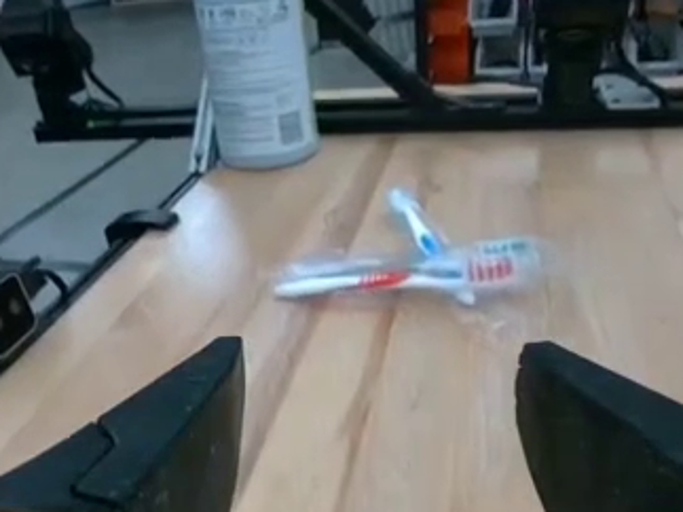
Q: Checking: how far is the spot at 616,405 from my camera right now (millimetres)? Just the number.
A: 81
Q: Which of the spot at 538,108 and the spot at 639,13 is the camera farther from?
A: spot at 639,13
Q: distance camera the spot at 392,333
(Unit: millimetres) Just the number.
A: 411
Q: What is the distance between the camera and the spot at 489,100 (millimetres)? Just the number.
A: 734
